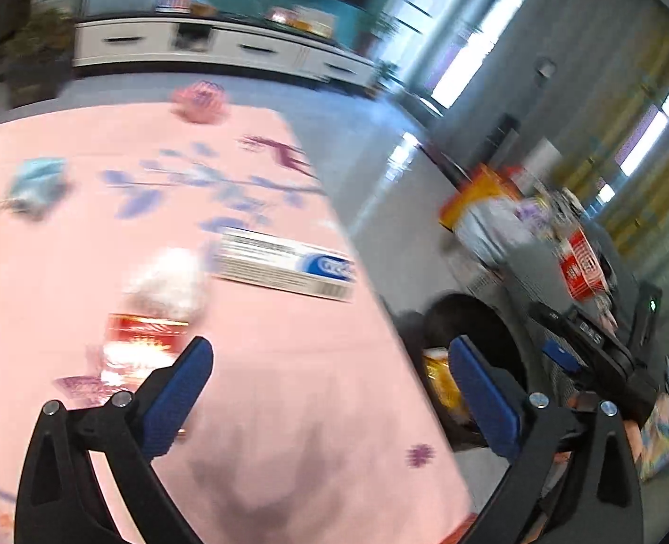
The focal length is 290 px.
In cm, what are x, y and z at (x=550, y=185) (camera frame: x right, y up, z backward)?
(108.6, 41.6, -110.2)

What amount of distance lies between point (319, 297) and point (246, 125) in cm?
32.0

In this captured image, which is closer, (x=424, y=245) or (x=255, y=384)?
(x=255, y=384)

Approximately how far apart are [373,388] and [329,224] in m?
0.203

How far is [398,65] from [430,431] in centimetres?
276.2

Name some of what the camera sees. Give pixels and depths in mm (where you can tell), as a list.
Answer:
- red wrapper (145, 337): 176 mm
- pink tablecloth (270, 403): 213 mm
- blue face mask (39, 181)

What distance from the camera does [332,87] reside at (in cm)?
184.4

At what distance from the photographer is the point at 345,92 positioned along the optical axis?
1.976m

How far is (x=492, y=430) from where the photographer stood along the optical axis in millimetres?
71

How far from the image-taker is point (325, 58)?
5.157ft

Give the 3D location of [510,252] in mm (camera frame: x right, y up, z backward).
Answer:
(509, 50, -725)

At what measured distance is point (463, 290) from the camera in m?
1.110

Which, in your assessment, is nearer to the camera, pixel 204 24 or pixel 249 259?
pixel 249 259

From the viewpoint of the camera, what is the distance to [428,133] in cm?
213.5

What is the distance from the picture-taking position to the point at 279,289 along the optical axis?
27.7cm

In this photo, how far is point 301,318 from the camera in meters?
0.270

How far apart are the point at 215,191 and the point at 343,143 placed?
1.274 meters

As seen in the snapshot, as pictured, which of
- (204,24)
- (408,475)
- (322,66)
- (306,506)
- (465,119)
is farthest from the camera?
(465,119)
